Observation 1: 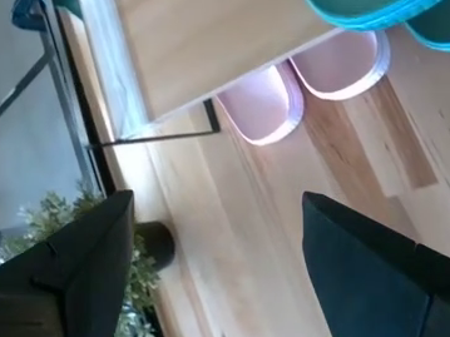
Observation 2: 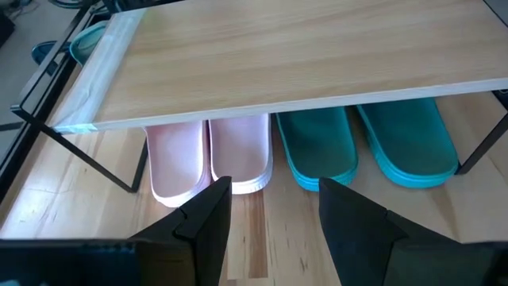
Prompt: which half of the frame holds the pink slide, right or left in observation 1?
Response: right

